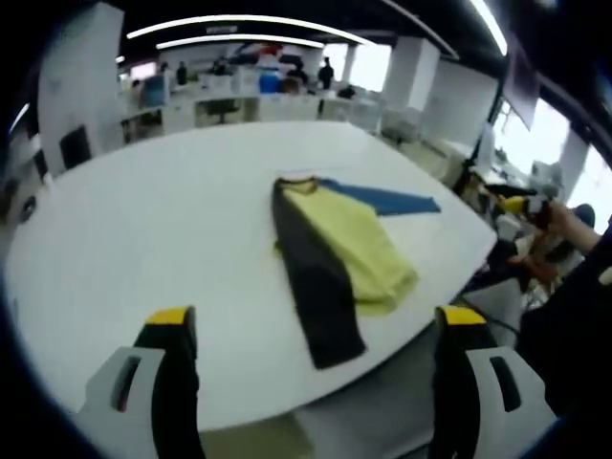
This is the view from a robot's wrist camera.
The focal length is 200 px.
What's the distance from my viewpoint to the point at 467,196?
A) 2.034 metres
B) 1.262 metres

A) 2.034 metres

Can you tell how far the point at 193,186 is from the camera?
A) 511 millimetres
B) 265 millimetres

A) 511 millimetres

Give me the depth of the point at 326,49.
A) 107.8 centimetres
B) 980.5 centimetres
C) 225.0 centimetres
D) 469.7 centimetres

D) 469.7 centimetres

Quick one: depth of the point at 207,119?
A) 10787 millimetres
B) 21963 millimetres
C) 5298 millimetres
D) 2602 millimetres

D) 2602 millimetres

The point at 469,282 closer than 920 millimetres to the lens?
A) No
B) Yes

B) Yes

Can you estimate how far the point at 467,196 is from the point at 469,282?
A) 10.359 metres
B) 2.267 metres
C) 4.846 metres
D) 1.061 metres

B) 2.267 metres

